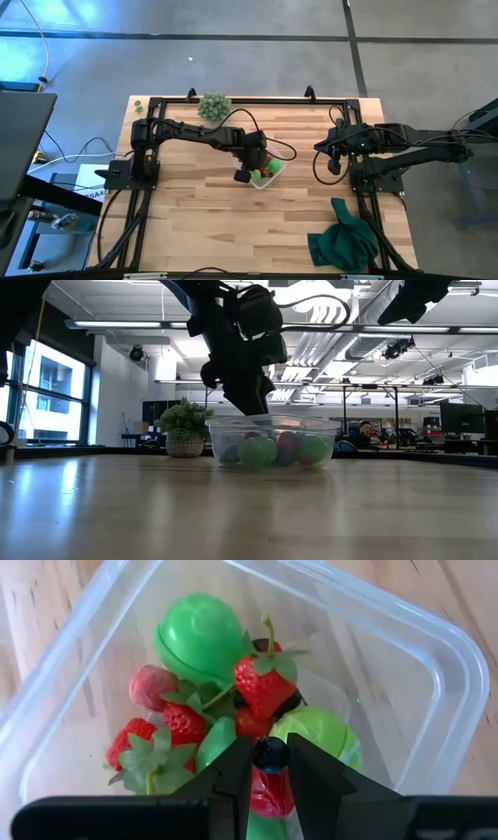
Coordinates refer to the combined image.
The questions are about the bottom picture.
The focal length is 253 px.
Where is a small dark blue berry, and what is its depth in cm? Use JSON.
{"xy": [271, 753], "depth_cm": 9.3}
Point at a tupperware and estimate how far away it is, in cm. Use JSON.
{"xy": [436, 630], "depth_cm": 17.3}
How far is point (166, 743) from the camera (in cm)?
12.8
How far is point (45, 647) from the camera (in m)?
0.18
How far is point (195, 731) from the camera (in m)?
0.13
